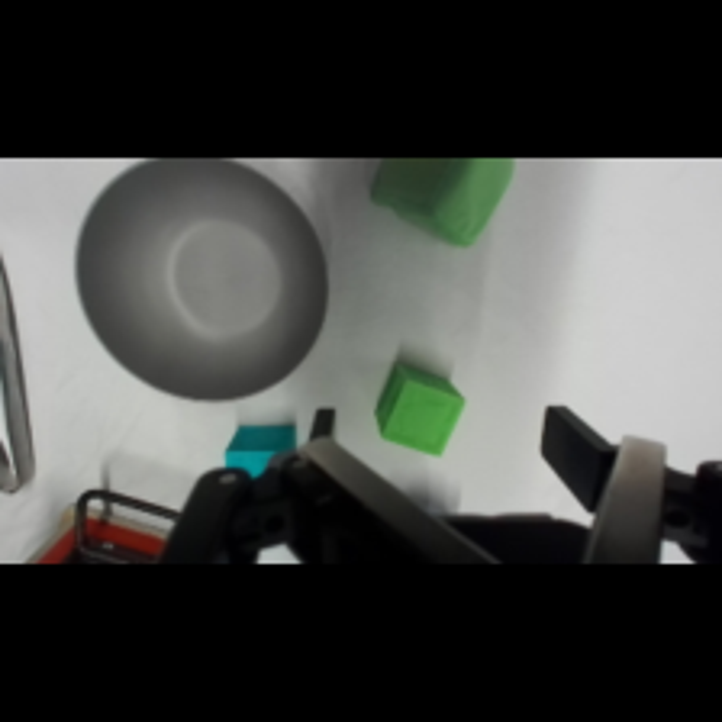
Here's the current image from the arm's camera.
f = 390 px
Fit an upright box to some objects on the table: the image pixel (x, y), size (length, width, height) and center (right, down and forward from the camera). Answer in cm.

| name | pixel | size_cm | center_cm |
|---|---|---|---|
| green block | [417, 410] | [6.3, 6.3, 5.0] | [5.0, 3.9, 35.4] |
| gray bowl | [204, 278] | [17.2, 17.0, 5.7] | [-11.6, -6.1, 31.3] |

